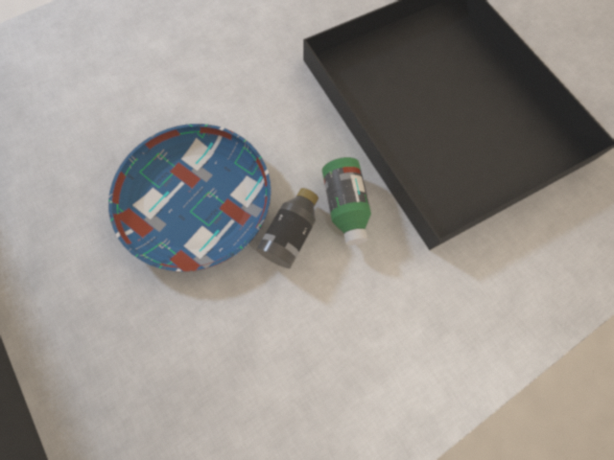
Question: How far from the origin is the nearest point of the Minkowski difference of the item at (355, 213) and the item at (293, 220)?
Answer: 1.2 cm.

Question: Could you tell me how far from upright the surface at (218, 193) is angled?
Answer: 90 deg.

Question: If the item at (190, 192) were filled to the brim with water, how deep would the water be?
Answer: 2.7 cm.

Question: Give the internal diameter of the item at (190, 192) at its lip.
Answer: 21.8 cm.

